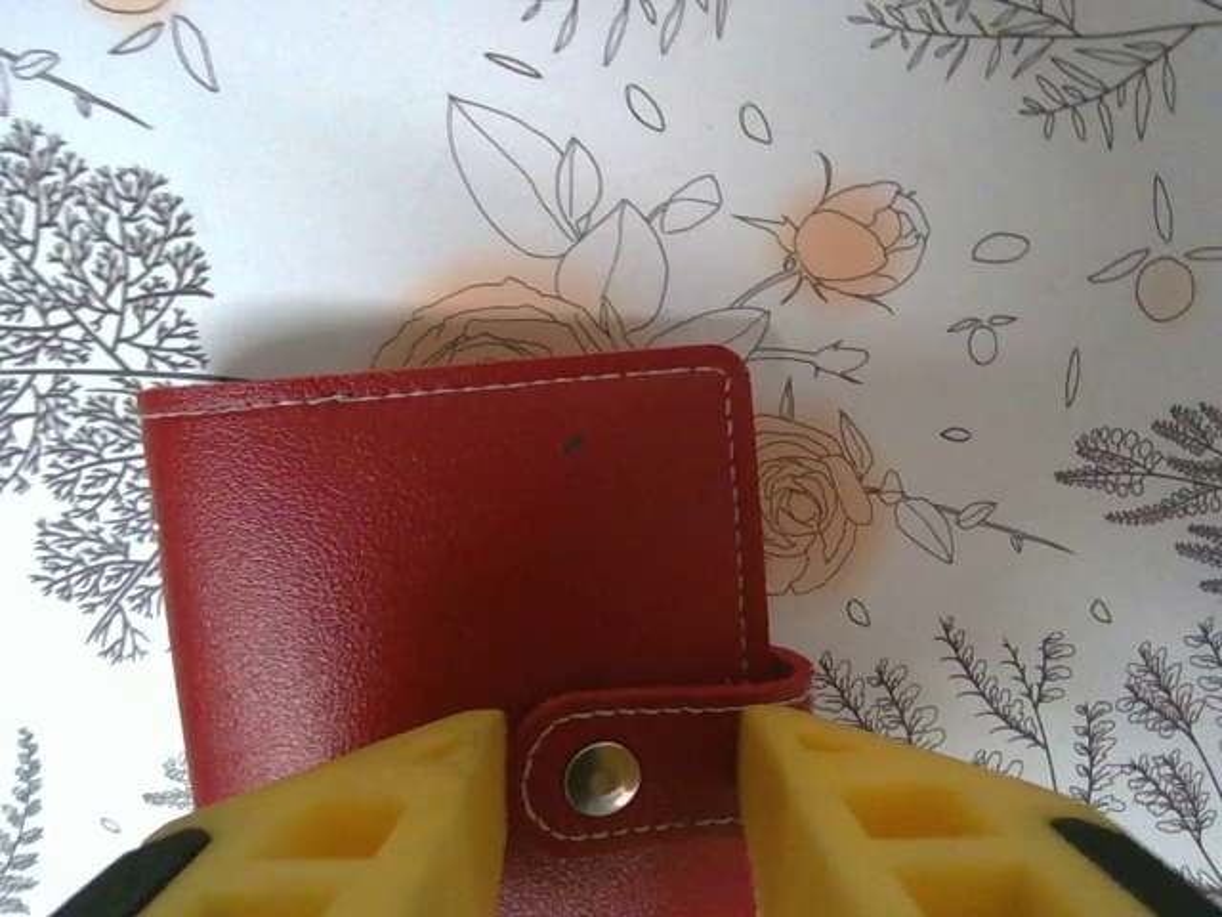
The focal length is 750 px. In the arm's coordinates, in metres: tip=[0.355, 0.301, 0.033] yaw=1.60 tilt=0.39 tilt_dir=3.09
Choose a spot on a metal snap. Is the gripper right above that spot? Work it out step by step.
Metal snap: at (604, 778)
Going straight down, the gripper lands at: (626, 742)
Gap right in the picture ≈ -0.003 m
Gap up in the picture ≈ -0.002 m
Picture right, in the arm's axes = (cos(yaw), sin(yaw)) = (cos(1.60), sin(1.60)) = (-0.029, 1.000)
Picture up, in the arm's axes = (-sin(yaw), cos(yaw)) = (-1.000, -0.029)
Move = gap right · picture right + gap up · picture up = -0.003 · (-0.029, 1.000) + (-0.002) · (-1.000, -0.029) = (0.002, -0.003) m
Goal = tip + move = (0.355, 0.301) + (0.002, -0.003) = (0.357, 0.298) m
Length of the move = √(0.002² + (-0.003)²) = 0.004 m
Lined up (within 0.02 m)? 0.004 < 0.02, so yes
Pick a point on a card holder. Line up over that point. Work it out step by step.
Card holder: at (440, 574)
Going straight down, the gripper lands at: (626, 742)
Gap right in the picture ≈ -0.022 m
Gap up in the picture ≈ 0.023 m
Picture right, in the arm's axes = (cos(yaw), sin(yaw)) = (cos(1.60), sin(1.60)) = (-0.029, 1.000)
Picture up, in the arm's axes = (-sin(yaw), cos(yaw)) = (-1.000, -0.029)
Move = gap right · picture right + gap up · picture up = -0.022 · (-0.029, 1.000) + 0.023 · (-1.000, -0.029) = (-0.022, -0.023) m
Goal = tip + move = (0.355, 0.301) + (-0.022, -0.023) = (0.333, 0.278) m
Length of the move = √((-0.022)² + (-0.023)²) = 0.032 m
Lined up before moving (within 0.02 m)? 0.032 ≥ 0.02, so no
